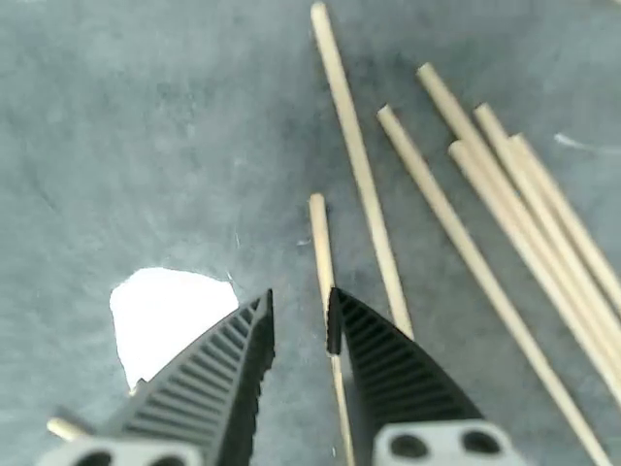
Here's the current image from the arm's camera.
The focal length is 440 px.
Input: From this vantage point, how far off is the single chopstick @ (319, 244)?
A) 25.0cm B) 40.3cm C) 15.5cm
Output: C) 15.5cm
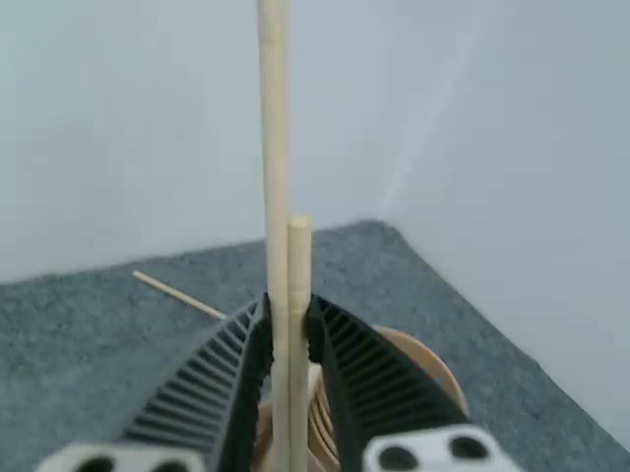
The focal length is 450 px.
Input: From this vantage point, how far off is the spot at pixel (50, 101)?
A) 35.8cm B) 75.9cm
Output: A) 35.8cm
